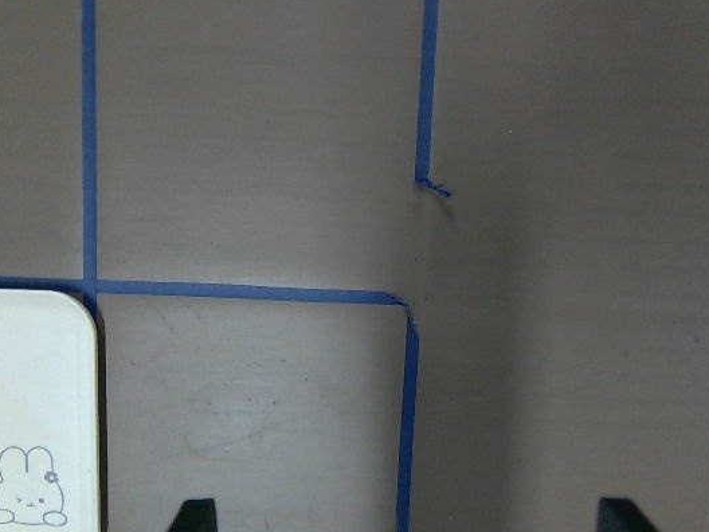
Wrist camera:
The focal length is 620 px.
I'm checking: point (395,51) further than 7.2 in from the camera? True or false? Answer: true
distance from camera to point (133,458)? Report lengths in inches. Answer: roughly 18.6 in
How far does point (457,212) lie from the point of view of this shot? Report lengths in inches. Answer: roughly 17.8 in
